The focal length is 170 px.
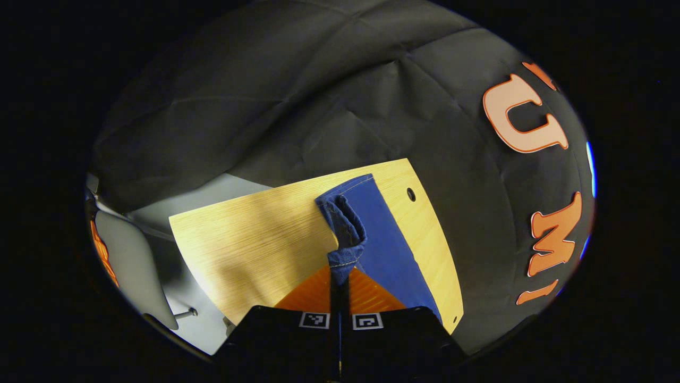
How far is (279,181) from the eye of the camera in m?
1.15

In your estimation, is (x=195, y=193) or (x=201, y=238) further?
(x=195, y=193)

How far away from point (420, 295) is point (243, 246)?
1.739 feet

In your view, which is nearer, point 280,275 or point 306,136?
point 280,275

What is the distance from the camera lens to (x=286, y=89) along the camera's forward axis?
42.5cm

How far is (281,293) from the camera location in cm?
21.0

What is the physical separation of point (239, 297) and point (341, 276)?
0.584 feet

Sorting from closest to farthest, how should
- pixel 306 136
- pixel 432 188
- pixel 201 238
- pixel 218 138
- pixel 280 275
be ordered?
pixel 201 238
pixel 280 275
pixel 218 138
pixel 432 188
pixel 306 136

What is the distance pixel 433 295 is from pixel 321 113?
1.03 metres

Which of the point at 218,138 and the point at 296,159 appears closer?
the point at 218,138

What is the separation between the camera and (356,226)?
0.17m

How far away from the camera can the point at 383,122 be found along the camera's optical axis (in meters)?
0.70

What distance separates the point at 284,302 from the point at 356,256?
8.5cm

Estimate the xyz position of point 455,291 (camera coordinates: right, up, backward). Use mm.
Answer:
(625, -591, -611)

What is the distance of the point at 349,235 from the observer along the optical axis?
0.563ft

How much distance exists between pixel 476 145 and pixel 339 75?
571 millimetres

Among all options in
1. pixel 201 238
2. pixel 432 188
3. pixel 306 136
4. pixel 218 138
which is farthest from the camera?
pixel 306 136

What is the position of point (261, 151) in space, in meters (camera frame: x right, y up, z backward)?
(-0.472, 0.296, -0.921)

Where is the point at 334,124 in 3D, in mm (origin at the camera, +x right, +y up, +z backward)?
(-24, 398, -789)

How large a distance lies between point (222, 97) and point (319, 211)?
45.4 centimetres

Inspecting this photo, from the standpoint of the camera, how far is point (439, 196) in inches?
26.27

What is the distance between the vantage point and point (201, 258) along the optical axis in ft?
0.53

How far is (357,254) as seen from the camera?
0.490 feet
